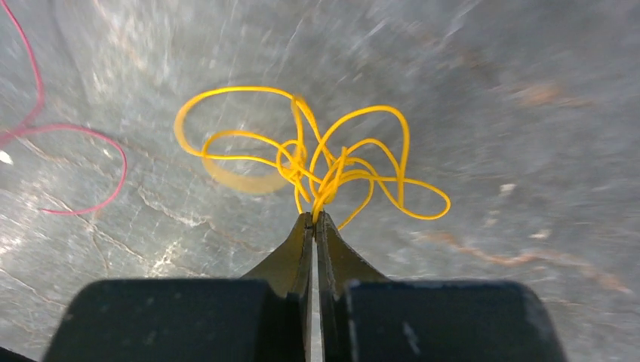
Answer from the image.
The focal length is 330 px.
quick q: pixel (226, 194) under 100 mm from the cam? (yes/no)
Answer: no
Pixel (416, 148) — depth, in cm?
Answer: Its depth is about 18.5 cm.
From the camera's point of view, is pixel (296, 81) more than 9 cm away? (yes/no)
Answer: yes
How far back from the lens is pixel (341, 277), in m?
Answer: 0.078 m or so.
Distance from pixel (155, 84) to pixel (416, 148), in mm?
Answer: Just about 143 mm.
